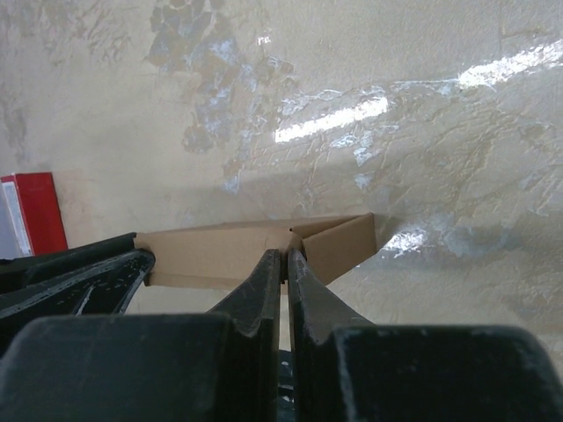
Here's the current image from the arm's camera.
the box at (30,195) lateral displacement from the fingertips - Left 13.1 inches.
end effector advance needed to reach the cardboard at (214,257) - 0.7 inches.
fingertip-to-cardboard at (214,257) lateral offset - Left 1.5 inches.
remaining stroke from the fingertips to the box at (30,195) - 8.7 inches.
